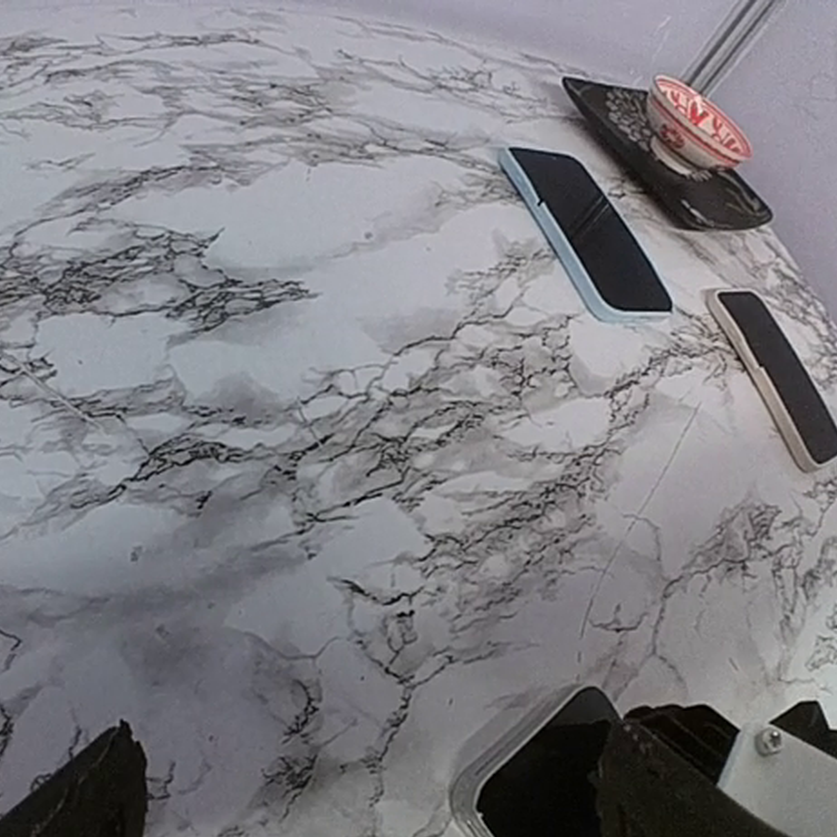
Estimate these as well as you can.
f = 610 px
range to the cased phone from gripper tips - 12.9 cm.
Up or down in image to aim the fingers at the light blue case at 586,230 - Up.
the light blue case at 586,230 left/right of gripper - Right.
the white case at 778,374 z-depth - 36.9 cm.
